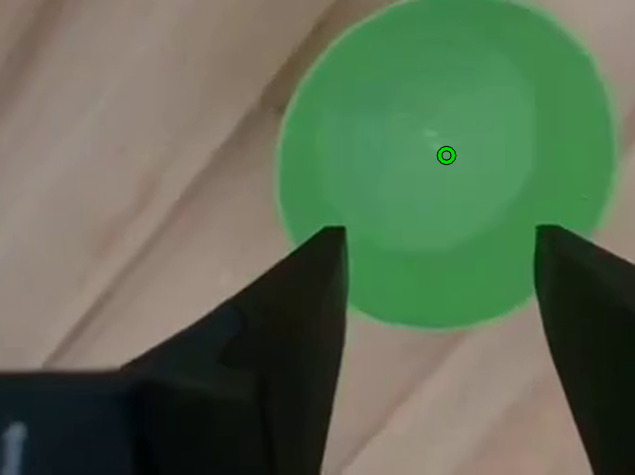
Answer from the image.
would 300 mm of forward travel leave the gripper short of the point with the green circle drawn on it No.
